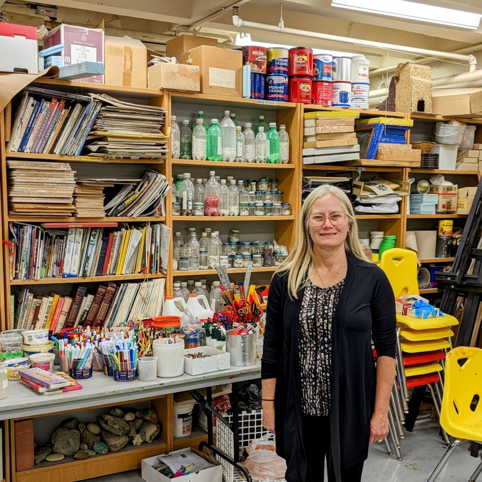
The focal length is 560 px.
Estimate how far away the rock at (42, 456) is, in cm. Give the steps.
Endpoints: (40, 446), (40, 463)
Real span ≈ 9.4 cm
Apparent span = 463 - 446 = 17 px
Depth = focal length · real span / apparent span = 560 · 9.4 / 17 = 309.6 cm
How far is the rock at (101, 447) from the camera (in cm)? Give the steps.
Endpoints: (92, 447), (108, 447)
Real span ≈ 9.2 cm
Apparent span = 108 - 92 = 16 px
Depth = focal length · real span / apparent span = 560 · 9.2 / 16 = 322.0 cm
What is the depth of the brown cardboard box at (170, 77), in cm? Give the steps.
Endpoints: (147, 74), (200, 79)
Real span ≈ 30.5 cm
Apparent span = √((200 - 147)² + (79 - 74)²) = 53 px
Depth = focal length · real span / apparent span = 560 · 30.5 / 53 = 322.3 cm
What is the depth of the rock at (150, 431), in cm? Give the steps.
Endpoints: (150, 421), (150, 443)
Real span ≈ 13.1 cm
Apparent span = 443 - 421 = 22 px
Depth = focal length · real span / apparent span = 560 · 13.1 / 22 = 333.5 cm
